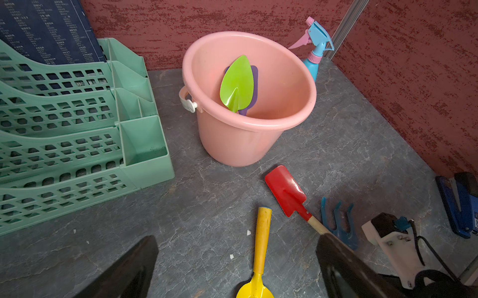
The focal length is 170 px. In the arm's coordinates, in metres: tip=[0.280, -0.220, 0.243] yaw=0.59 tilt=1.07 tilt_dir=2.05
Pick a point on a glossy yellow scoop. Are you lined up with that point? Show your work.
Glossy yellow scoop: at (256, 288)
Spot straight below the gripper: (210, 258)
Error right in the image ≈ 0.077 m
Error up in the image ≈ -0.037 m
Image right, in the arm's axes = (cos(yaw), sin(yaw)) = (cos(0.59), sin(0.59)) = (0.831, 0.556)
Image up, in the arm's axes = (-sin(yaw), cos(yaw)) = (-0.556, 0.831)
Move = error right * image right + error up * image up = 0.077 * (0.831, 0.556) + (-0.037) * (-0.556, 0.831) = (0.085, 0.012) m
Goal = tip + move = (0.280, -0.220) + (0.085, 0.012) = (0.365, -0.208) m
Length of the move = sqrt(0.085^2 + 0.012^2) = 0.086 m
Lined up (within 0.02 m)? 0.086 >= 0.02, so no
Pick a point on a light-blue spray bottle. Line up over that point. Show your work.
Light-blue spray bottle: at (316, 35)
Spot straight below the gripper: (210, 258)
Error right in the image ≈ 0.188 m
Error up in the image ≈ 0.392 m
Image right, in the arm's axes = (cos(yaw), sin(yaw)) = (cos(0.59), sin(0.59)) = (0.831, 0.556)
Image up, in the arm's axes = (-sin(yaw), cos(yaw)) = (-0.556, 0.831)
Move = error right * image right + error up * image up = 0.188 * (0.831, 0.556) + 0.392 * (-0.556, 0.831) = (-0.062, 0.430) m
Goal = tip + move = (0.280, -0.220) + (-0.062, 0.430) = (0.218, 0.210) m
Length of the move = sqrt((-0.062)^2 + 0.430^2) = 0.434 m
Lined up to begin with (within 0.02 m)? 0.434 >= 0.02, so no
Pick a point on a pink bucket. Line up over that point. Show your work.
Pink bucket: at (238, 138)
Spot straight below the gripper: (210, 258)
Error right in the image ≈ 0.022 m
Error up in the image ≈ 0.149 m
Image right, in the arm's axes = (cos(yaw), sin(yaw)) = (cos(0.59), sin(0.59)) = (0.831, 0.556)
Image up, in the arm's axes = (-sin(yaw), cos(yaw)) = (-0.556, 0.831)
Move = error right * image right + error up * image up = 0.022 * (0.831, 0.556) + 0.149 * (-0.556, 0.831) = (-0.065, 0.136) m
Goal = tip + move = (0.280, -0.220) + (-0.065, 0.136) = (0.215, -0.084) m
Length of the move = sqrt((-0.065)^2 + 0.136^2) = 0.151 m
Lined up to begin with (within 0.02 m)? 0.151 >= 0.02, so no
